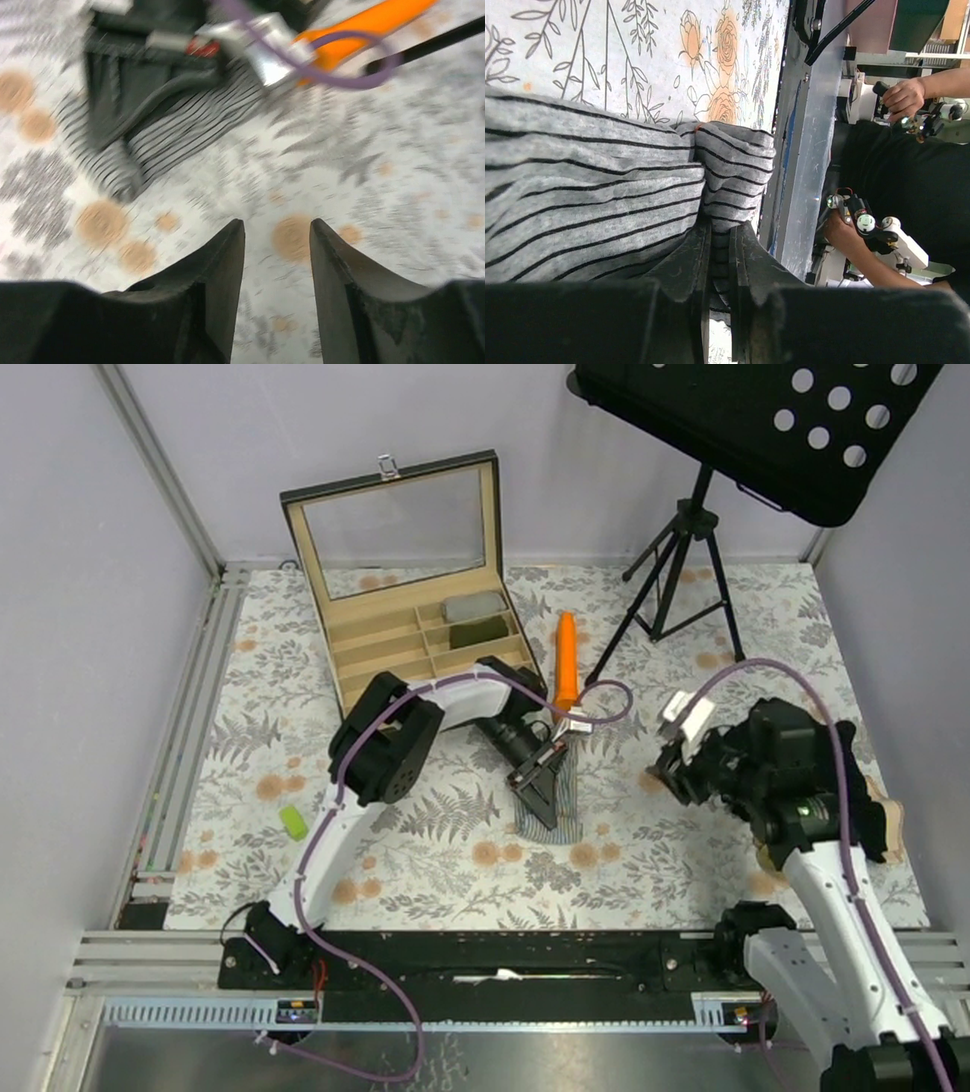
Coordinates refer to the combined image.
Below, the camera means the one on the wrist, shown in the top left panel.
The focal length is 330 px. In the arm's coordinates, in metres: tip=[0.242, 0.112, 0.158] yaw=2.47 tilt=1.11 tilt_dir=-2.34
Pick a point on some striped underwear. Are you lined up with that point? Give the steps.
Striped underwear: pixel (173, 143)
Going straight down, the gripper lands at: (247, 243)
Offset right in the image ~ -0.071 m
Offset up in the image ~ 0.092 m
Image right, in the arm's axes = (cos(yaw), sin(yaw)) = (cos(2.47), sin(2.47)) = (-0.783, 0.622)
Image up, in the arm's axes = (-sin(yaw), cos(yaw)) = (-0.622, -0.783)
Move = offset right * image right + offset up * image up = -0.071 * (-0.783, 0.622) + 0.092 * (-0.622, -0.783) = (-0.002, -0.116) m
Goal = tip + move = (0.242, 0.112) + (-0.002, -0.116) = (0.240, -0.004) m
Distance to move = sqrt((-0.002)**2 + (-0.116)**2) = 0.116 m
Lined up (within 0.02 m)? 0.116 >= 0.02, so no
